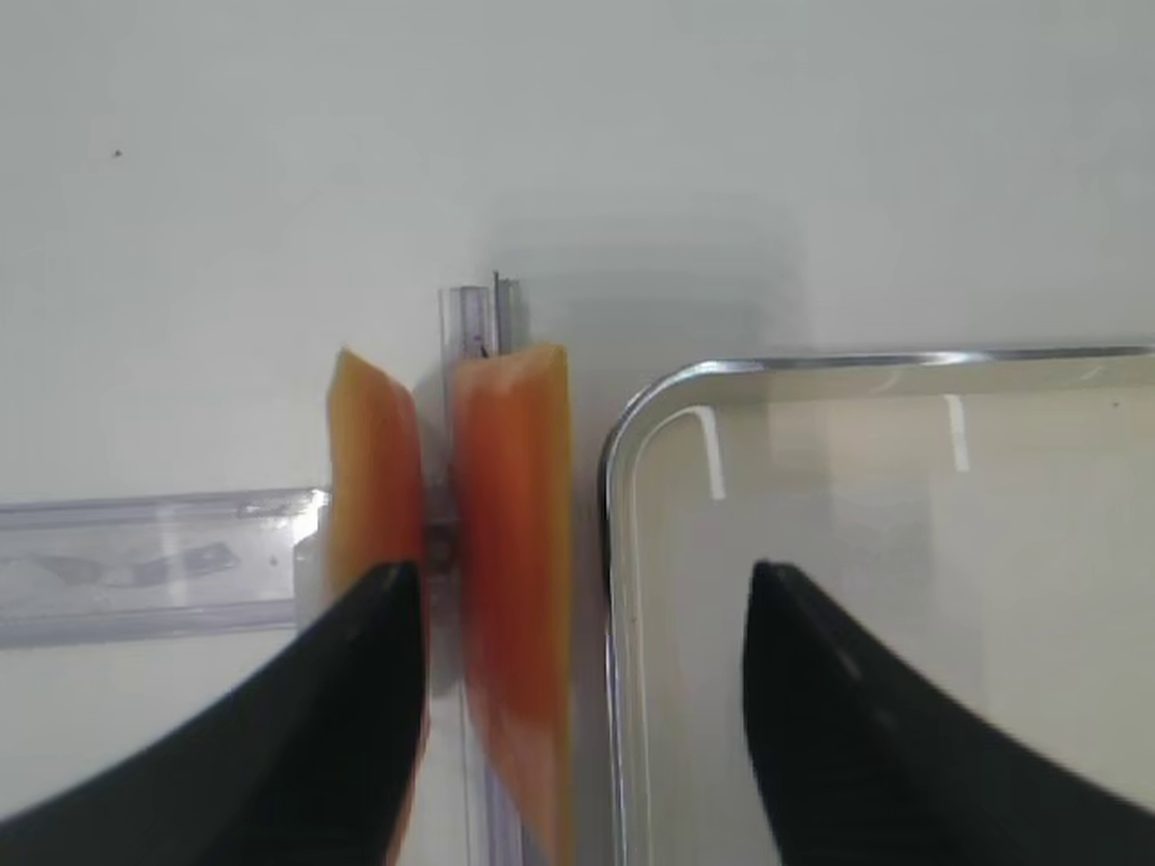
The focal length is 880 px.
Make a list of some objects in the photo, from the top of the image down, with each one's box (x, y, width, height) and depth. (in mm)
1. orange wedge block: [453, 345, 119, 521], 155 mm
2. metal tray: [601, 346, 554, 520], 239 mm
3. orange wedge block: [327, 350, 97, 245], 139 mm

